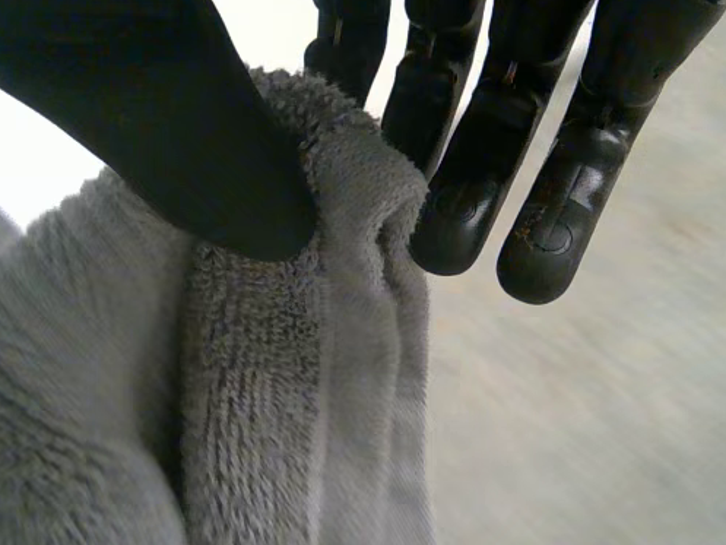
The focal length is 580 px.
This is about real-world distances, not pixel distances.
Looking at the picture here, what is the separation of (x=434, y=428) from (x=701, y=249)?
1.151ft

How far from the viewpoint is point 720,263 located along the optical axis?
603mm

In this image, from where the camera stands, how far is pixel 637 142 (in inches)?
28.62

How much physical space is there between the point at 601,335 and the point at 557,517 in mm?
197

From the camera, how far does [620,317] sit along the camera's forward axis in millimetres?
620

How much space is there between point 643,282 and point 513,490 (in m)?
0.266

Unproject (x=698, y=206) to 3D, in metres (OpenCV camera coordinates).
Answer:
(0.378, -0.074, 0.647)

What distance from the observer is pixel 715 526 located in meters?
0.487

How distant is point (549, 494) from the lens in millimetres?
558

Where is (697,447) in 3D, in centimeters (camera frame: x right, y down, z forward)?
(30.9, 16.2, 52.4)

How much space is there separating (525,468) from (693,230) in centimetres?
32.2

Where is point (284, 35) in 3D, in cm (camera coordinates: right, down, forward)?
(-9.5, -28.6, 70.2)

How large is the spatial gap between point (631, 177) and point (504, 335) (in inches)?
9.96

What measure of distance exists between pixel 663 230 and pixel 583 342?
0.532 feet

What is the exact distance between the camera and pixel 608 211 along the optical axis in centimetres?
69.4

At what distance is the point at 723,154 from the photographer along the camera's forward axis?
2.187 feet

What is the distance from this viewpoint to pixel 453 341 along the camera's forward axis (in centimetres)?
69.6

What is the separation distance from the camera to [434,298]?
739mm
